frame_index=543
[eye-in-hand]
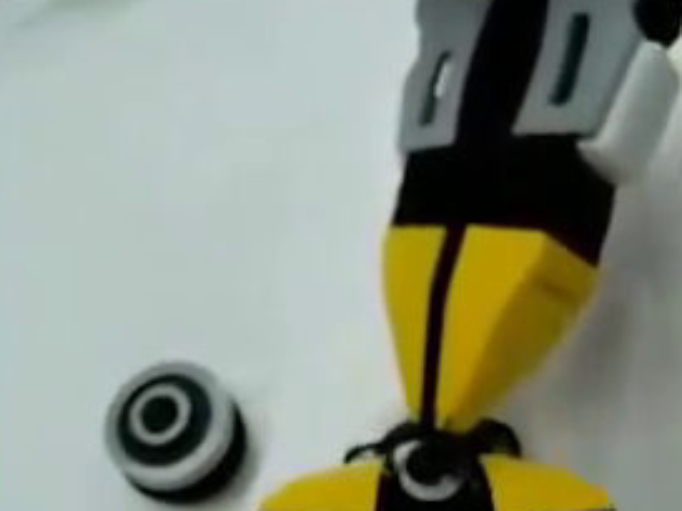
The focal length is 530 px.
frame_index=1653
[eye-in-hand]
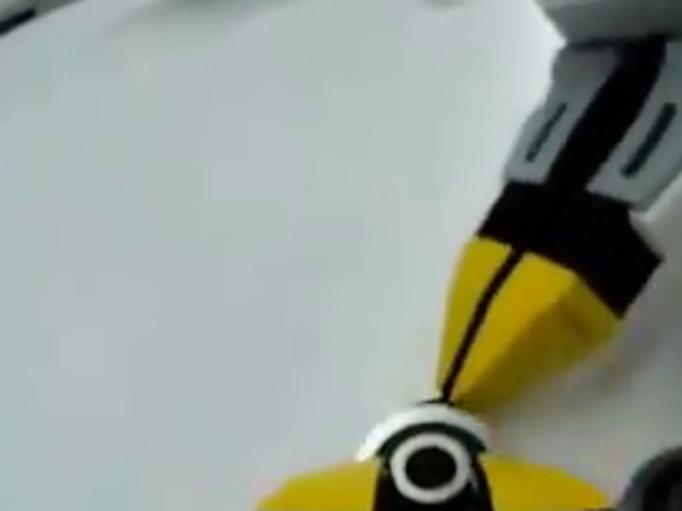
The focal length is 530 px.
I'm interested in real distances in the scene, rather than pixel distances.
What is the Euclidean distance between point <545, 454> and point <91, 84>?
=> around 19.5 inches
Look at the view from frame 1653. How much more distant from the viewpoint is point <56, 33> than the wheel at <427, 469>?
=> around 23.2 inches
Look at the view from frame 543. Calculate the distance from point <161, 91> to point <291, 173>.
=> around 6.1 inches
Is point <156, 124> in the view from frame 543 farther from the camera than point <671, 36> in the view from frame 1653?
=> yep
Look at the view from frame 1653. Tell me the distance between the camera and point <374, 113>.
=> around 12.5 inches
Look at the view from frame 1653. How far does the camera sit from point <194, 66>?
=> around 17.5 inches
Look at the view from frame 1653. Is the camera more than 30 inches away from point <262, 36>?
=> nope
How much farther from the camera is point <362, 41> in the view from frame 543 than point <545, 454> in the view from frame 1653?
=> 8.3 inches
